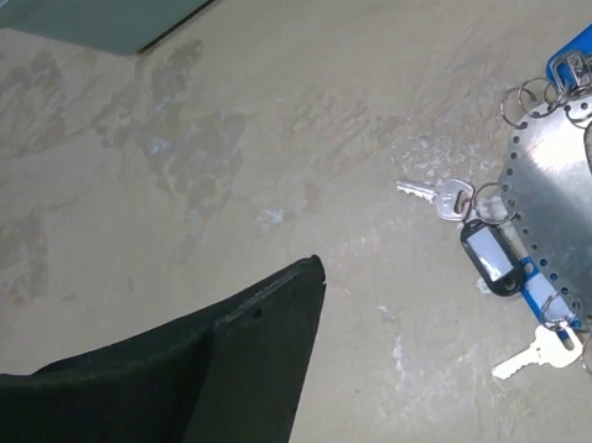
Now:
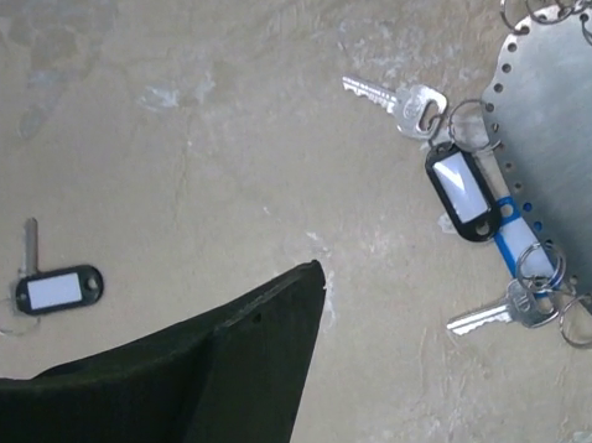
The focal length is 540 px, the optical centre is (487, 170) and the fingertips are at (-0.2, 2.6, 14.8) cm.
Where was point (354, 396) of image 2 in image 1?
out of view
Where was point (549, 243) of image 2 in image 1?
[564, 290]
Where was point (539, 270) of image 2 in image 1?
[560, 314]
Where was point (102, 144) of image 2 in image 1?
[232, 256]
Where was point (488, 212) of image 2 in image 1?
[513, 270]
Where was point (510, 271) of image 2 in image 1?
[537, 318]
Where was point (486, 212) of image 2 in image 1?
[511, 270]
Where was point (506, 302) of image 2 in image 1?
[537, 345]
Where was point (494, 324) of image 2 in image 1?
[530, 367]
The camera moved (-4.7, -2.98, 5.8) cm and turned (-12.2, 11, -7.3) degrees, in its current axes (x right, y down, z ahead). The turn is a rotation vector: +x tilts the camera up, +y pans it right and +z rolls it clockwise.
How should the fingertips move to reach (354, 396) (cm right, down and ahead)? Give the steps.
In image 1: out of view, so can't triangulate
Estimated depth: about 25.9 cm
Right of the camera: about -6.4 cm
Down from the camera: about 11.0 cm
Offset = (right, down, depth) - fingertips = (-6.4, 11.0, 25.9) - (-0.2, 2.6, 14.8) = (-6.2, 8.4, 11.1) cm
Between the fingers? no
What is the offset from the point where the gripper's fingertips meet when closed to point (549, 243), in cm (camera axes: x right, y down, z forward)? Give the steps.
In image 1: (564, 290)
Lens distortion: small
Corrected for the turn = (564, 290) rotated by (12.2, -11, 7.3) degrees = (451, 175)
Disparity in x = 451 - 549 = -98 px
Pixels from centre = 451 - 487 = -36 px
Depth = (focal length * move right - pixels from centre * move ahead) / disparity = (540 * (-4.7) - (-36) * 5.8) / (-98) = (-2538 - (-208.8)) / (-98) = -2329.2 / (-98) = 23.8 cm
Right of the camera = (x - centre x) * depth / focal length = (549 - 487) * 23.8 / 540 = 2.7 cm
Down from the camera = (y - centre y) * depth / focal length = (243 - 170) * 23.8 / 540 = 3.2 cm
Offset = (right, down, depth) - fingertips = (2.7, 3.2, 23.8) - (-0.2, 2.6, 14.8) = (2.9, 0.6, 9.0) cm
Between the fingers? no
